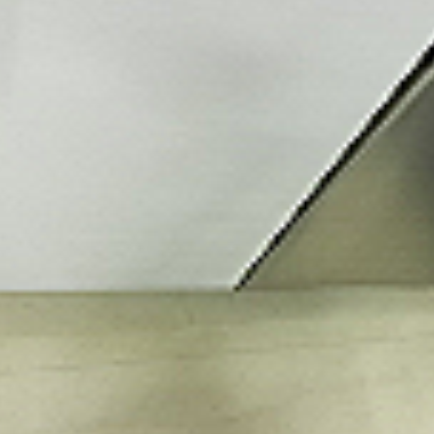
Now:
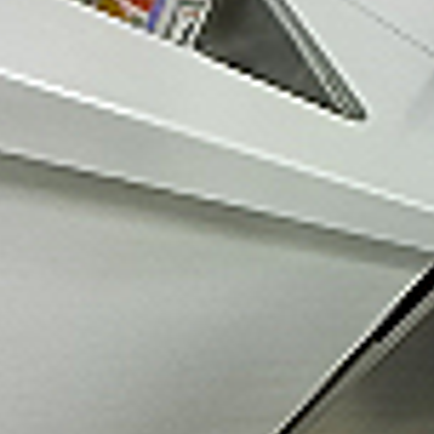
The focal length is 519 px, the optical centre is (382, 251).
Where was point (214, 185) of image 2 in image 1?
out of view
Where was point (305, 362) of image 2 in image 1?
[360, 84]
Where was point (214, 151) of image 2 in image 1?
out of view
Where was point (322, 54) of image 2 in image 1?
out of view
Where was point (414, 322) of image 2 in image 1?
out of view
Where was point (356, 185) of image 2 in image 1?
out of view
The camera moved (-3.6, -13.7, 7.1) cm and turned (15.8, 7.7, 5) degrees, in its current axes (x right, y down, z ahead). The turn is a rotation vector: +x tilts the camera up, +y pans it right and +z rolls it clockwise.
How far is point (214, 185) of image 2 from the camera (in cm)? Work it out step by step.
Same point in image 1: out of view, so can't triangulate
Estimated depth ≈ 28.5 cm
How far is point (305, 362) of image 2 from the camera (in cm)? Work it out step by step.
Same point in image 1: (360, 84)
Lens distortion: small
With the camera's turn undone = (360, 84) rotated by (-15.8, -7.7, -5) degrees = (284, 237)
Disparity in y = 237 − 362 = -125 px
Pixels from centre = 237 − 251 = -14 px
Depth = (focal length × move down − pixels from centre × move ahead) / disparity = (519 × (-13.7) − (-14) × 7.1) / (-125) = (-7110.3 − (-99.4)) / (-125) = -7010.9 / (-125) = 56.1 cm
